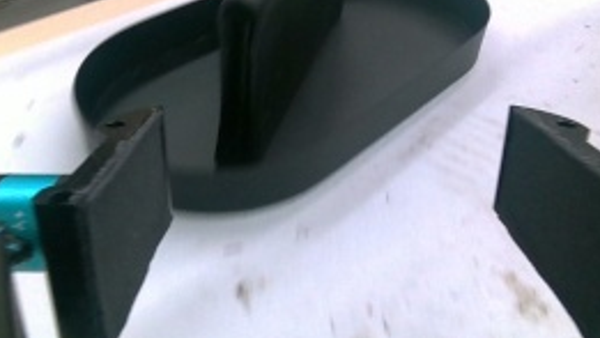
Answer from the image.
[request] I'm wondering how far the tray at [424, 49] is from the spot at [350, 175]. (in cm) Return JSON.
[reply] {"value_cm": 14.4}
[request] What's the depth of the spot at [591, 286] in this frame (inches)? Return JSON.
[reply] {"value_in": 3.2}
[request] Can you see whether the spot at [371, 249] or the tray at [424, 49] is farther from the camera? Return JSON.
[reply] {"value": "tray at [424, 49]"}
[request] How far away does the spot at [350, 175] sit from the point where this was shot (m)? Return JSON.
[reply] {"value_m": 0.257}
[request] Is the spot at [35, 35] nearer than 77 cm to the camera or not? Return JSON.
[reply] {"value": true}
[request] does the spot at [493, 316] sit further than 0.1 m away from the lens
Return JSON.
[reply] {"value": true}
